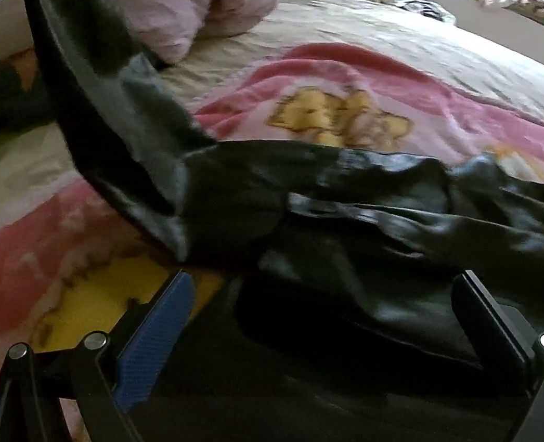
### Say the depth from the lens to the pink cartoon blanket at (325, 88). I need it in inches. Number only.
19.8

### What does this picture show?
A gripper's two dark fingers reach over a crumpled, shiny black garment lying on a colourful pink and yellow patterned blanket.

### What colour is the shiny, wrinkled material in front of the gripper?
Black

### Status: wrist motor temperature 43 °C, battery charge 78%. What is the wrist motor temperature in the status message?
43 °C

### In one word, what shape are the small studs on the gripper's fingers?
Round

